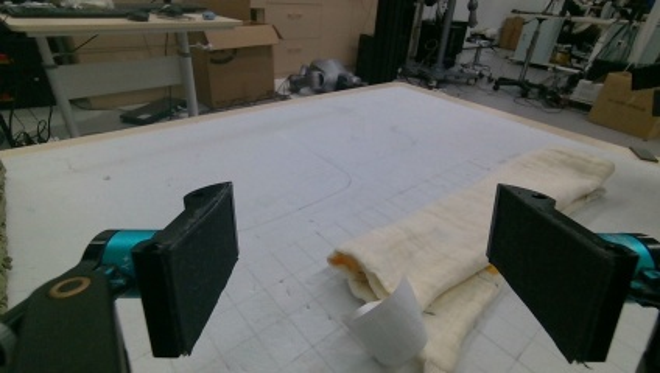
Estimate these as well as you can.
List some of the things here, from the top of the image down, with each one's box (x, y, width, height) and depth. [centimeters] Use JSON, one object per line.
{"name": "beige drawer cabinet", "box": [251, 0, 126, 78], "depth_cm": 299.6}
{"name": "white desk", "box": [3, 14, 240, 123], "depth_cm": 149.4}
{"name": "cardboard box", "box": [498, 16, 27, 34], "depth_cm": 380.4}
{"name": "cardboard box", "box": [191, 25, 88, 84], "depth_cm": 234.8}
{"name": "office chair", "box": [461, 34, 32, 48], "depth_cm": 366.9}
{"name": "cardboard box", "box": [588, 73, 72, 67], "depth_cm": 242.8}
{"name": "white desk", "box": [0, 84, 660, 289], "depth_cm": 32.7}
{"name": "cream folded towel", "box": [328, 149, 285, 222], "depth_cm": 22.0}

